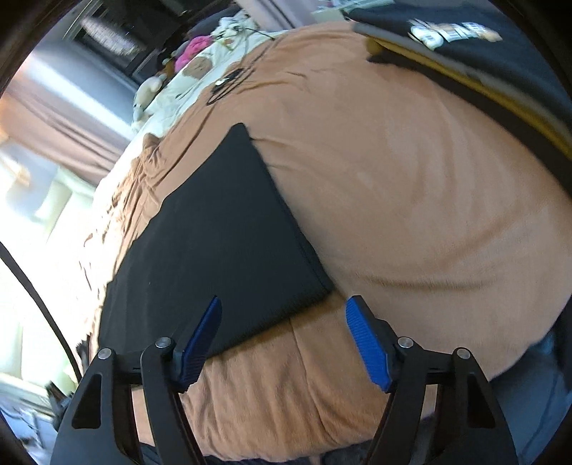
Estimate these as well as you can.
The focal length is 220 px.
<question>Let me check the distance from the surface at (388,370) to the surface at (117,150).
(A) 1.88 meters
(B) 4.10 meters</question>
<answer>(A) 1.88 meters</answer>
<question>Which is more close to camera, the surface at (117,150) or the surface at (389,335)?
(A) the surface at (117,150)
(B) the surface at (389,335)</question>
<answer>(B) the surface at (389,335)</answer>
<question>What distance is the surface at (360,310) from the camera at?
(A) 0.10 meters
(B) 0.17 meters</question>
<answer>(A) 0.10 meters</answer>
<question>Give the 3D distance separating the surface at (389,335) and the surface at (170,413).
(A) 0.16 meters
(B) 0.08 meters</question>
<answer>(B) 0.08 meters</answer>
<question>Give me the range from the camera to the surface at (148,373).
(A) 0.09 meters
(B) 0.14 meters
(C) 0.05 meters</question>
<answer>(C) 0.05 meters</answer>
